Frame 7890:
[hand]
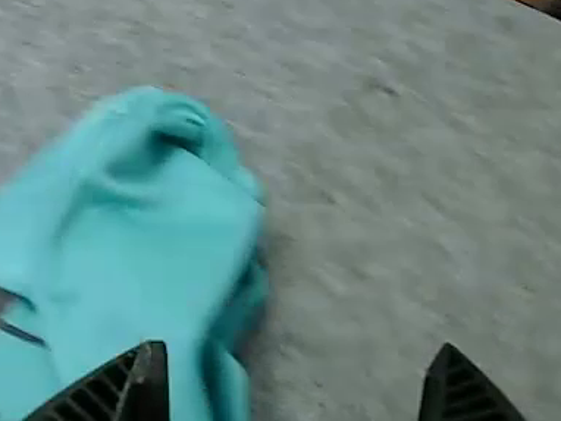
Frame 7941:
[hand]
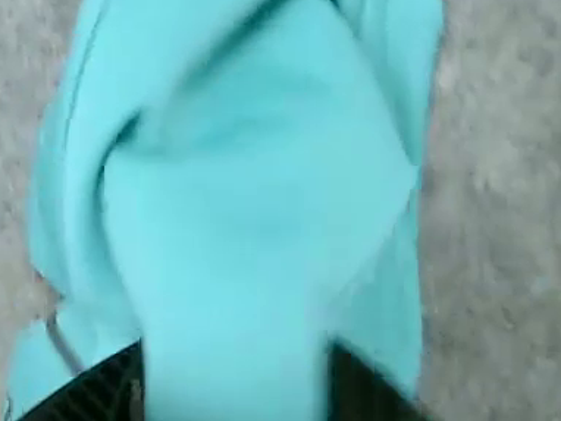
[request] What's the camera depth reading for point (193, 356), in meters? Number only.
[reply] 0.123
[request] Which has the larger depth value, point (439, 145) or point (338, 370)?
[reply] point (439, 145)
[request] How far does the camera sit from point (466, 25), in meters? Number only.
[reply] 0.182
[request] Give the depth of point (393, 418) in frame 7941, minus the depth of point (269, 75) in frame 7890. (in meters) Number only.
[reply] -0.251
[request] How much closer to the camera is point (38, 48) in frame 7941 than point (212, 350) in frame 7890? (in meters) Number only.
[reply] 0.093
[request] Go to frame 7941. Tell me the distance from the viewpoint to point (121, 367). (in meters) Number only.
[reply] 0.118
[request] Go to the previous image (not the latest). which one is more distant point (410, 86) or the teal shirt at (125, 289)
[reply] point (410, 86)
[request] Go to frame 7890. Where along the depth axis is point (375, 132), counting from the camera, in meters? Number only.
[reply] 0.347
